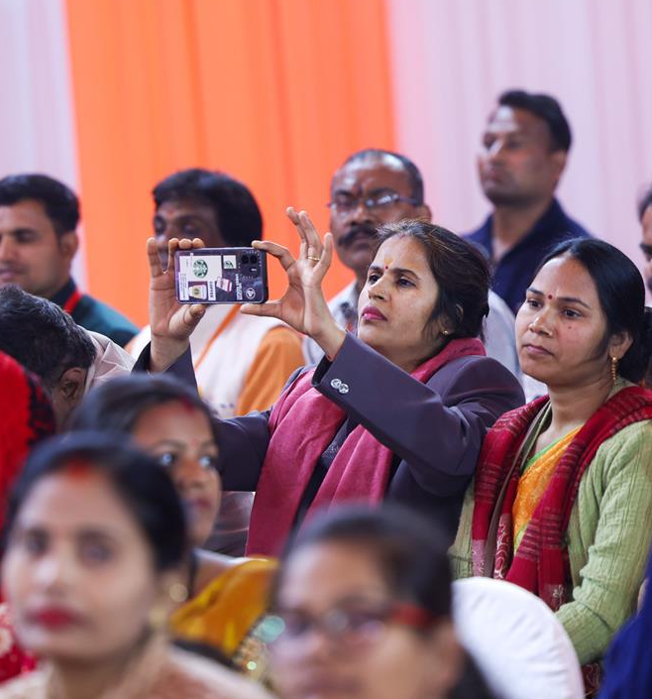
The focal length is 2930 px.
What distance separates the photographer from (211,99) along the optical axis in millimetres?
10851

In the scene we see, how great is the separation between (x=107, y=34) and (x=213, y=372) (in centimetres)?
327

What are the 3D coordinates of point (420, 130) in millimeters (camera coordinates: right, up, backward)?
(365, 844, -11282)

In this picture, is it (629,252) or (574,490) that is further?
(629,252)

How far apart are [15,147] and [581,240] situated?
495 centimetres

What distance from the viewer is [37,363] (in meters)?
5.75

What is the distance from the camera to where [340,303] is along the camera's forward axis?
8406 millimetres

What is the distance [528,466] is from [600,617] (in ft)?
2.25

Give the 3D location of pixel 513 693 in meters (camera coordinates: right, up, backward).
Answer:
(0.25, -0.46, -3.90)

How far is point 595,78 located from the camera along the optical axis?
11.2 m

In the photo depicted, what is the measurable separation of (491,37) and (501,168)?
1764mm

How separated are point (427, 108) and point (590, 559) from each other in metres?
6.04

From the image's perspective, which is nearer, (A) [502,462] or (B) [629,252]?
(A) [502,462]

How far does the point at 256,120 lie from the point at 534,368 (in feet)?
17.2

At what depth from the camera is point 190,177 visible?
27.1 ft

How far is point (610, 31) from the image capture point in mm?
11135

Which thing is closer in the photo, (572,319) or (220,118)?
(572,319)

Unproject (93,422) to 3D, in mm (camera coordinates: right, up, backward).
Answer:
(-325, -103, -4093)

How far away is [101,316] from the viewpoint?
28.5 feet

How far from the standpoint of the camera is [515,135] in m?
9.67

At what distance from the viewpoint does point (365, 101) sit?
11204 millimetres
